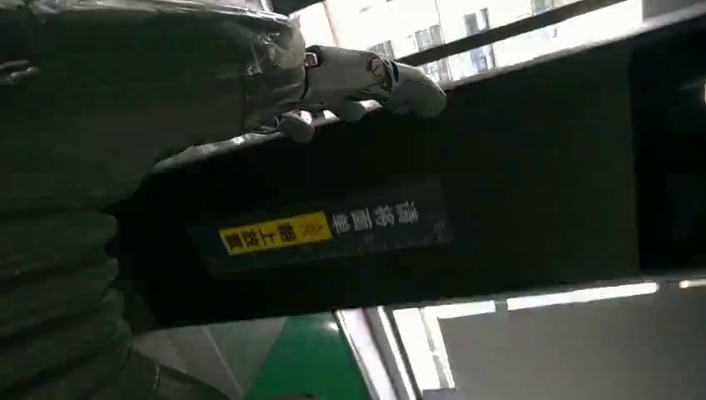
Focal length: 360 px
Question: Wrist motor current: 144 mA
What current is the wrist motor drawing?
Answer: The wrist motor is drawing 144 mA.

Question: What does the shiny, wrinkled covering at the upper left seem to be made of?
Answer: Clear plastic film

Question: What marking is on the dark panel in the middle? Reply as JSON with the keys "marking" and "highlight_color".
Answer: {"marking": "Chinese characters", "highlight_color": "yellow"}

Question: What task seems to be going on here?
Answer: The robot seems to be handling or sorting parcels at a station with a dark surface.

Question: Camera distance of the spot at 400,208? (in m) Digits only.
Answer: 0.237

